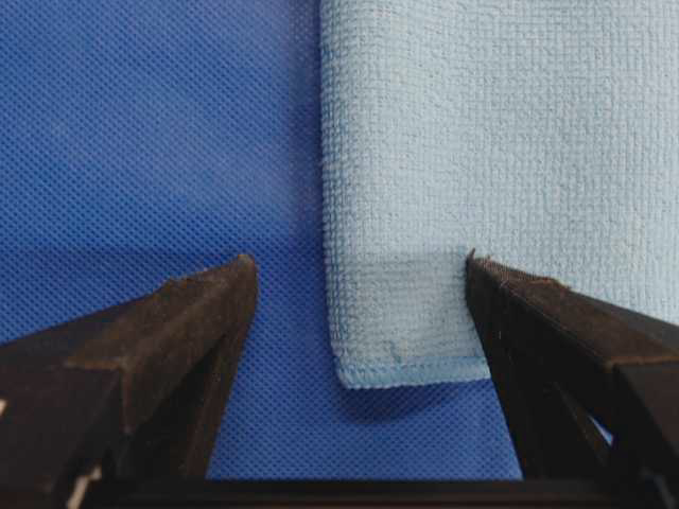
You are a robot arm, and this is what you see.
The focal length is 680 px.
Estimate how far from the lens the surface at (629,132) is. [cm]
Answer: 15.9cm
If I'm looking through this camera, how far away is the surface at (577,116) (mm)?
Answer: 158mm
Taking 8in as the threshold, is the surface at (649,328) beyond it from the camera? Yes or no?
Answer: no
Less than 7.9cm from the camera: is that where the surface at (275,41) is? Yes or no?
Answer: no
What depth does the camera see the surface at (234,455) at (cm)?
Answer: 15.5cm
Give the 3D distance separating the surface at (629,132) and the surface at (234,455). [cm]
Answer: 11.9cm
